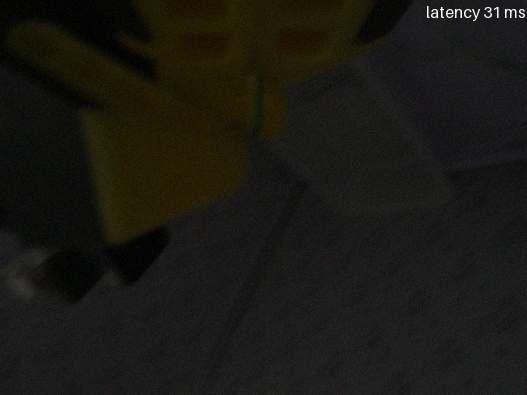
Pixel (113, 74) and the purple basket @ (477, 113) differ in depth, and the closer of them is pixel (113, 74).
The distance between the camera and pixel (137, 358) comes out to 670 millimeters.
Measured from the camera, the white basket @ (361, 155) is 717 millimeters away.
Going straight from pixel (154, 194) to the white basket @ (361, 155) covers 695 millimeters.
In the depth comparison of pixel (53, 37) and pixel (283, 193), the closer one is pixel (53, 37).
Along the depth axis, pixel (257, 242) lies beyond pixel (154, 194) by 808 millimeters.
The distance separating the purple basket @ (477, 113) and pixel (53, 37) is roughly 606 millimeters.
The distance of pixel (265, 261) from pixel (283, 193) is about 212 millimeters.
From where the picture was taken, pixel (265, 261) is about 859 millimeters away.
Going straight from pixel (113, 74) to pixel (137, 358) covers 735 millimeters.
